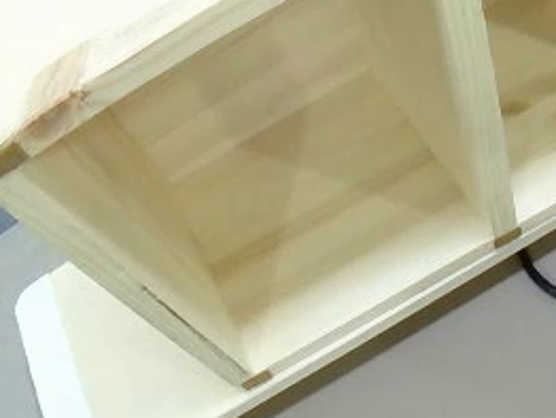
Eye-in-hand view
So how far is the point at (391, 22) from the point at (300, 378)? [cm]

27.2 centimeters

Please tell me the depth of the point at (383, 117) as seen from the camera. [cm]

57.0 centimeters

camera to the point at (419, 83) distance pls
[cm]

44.9 centimeters

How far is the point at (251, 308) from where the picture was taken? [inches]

20.6 inches

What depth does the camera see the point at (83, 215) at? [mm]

336 millimeters

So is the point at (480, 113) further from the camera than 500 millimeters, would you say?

No

